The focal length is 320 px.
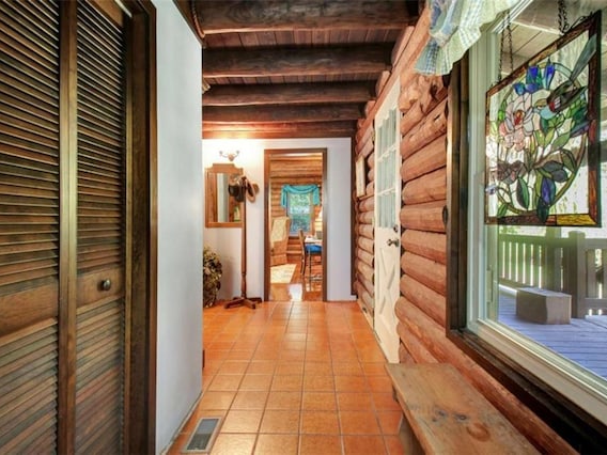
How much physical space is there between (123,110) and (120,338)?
962mm

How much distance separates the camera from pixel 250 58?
2.67 metres

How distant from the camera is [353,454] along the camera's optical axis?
157 centimetres

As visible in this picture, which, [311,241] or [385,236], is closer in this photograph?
[385,236]

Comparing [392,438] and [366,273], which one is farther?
[366,273]

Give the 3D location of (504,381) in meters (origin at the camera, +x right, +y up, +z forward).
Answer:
(0.65, -0.50, 1.06)

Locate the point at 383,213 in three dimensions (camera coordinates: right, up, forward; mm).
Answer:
(723, 133, 2981)

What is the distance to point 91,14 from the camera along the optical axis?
1.12 m

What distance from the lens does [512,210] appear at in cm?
113

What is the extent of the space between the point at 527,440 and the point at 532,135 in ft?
2.83

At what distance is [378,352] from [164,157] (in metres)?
2.27

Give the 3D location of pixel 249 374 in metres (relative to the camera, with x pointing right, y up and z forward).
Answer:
(-0.40, -1.08, 2.34)

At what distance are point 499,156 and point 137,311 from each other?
157 cm

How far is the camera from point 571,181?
2.90 ft

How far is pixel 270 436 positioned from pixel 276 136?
3666 millimetres

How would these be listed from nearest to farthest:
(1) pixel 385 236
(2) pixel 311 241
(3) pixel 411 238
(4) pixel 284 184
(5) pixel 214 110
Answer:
1. (3) pixel 411 238
2. (1) pixel 385 236
3. (5) pixel 214 110
4. (2) pixel 311 241
5. (4) pixel 284 184

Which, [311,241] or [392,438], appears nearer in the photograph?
[392,438]

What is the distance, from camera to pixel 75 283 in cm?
102

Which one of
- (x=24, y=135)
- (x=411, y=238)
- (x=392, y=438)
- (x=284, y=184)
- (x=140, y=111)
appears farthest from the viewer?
(x=284, y=184)

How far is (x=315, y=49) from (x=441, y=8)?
160cm

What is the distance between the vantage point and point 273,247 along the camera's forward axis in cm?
804

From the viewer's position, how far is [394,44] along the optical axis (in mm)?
2550

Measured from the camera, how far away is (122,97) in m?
1.32
